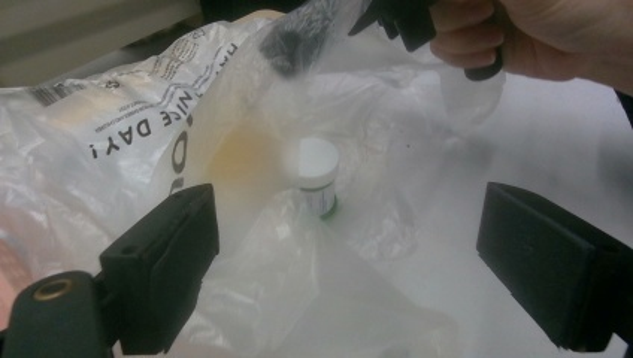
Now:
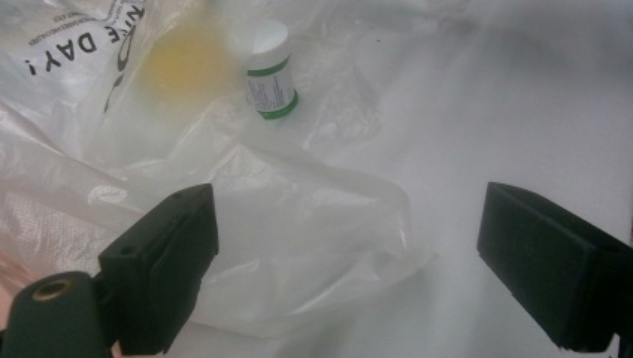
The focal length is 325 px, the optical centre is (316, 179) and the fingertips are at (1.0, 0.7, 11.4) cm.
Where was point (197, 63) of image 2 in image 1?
[244, 157]
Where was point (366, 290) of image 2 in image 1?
out of view
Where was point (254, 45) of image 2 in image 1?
[302, 163]
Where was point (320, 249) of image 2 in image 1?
out of view
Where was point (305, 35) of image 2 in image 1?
[341, 132]
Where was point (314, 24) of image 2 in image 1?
[351, 122]
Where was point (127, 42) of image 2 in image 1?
[179, 128]
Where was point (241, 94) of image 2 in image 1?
[289, 191]
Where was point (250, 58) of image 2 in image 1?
[302, 176]
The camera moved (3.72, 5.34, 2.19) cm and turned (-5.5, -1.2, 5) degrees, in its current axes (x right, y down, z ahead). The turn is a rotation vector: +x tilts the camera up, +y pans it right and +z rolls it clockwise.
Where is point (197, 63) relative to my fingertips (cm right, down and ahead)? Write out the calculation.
In image 1: (244, 157)
Lens distortion: small
Corrected for the turn = (244, 157) rotated by (5.5, 1.2, -5) degrees = (247, 132)
Parallax in y = 132 − 63 = 69 px
Pixels from centre = 132 − 179 = -47 px
Depth = (focal length × move down − pixels from centre × move ahead) / parallax = (325 × 5.34 − (-47) × 2.19) / 69 = (1735.5 − (-102.93)) / 69 = 1838.43 / 69 = 26.6 cm
Right of the camera = (x − centre x) × depth / focal length = (197 − 316) × 26.6 / 325 = -9.7 cm
Down from the camera = (y − centre y) × depth / focal length = (63 − 179) × 26.6 / 325 = -9.5 cm
Offset = (right, down, depth) − fingertips = (-9.7, -9.5, 26.6) − (1.0, 0.7, 11.4) = (-10.7, -10.2, 15.2) cm
Between the fingers? no
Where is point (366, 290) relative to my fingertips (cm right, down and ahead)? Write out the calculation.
In image 1: out of view, so can't triangulate
Depth ≈ 16.2 cm
Right of the camera = (x − centre x) × depth / focal length = (366 − 316) × 16.2 / 325 = 2.5 cm
Down from the camera = (y − centre y) × depth / focal length = (290 − 179) × 16.2 / 325 = 5.5 cm
Offset = (right, down, depth) − fingertips = (2.5, 5.5, 16.2) − (1.0, 0.7, 11.4) = (1.5, 4.8, 4.8) cm
Between the fingers? no
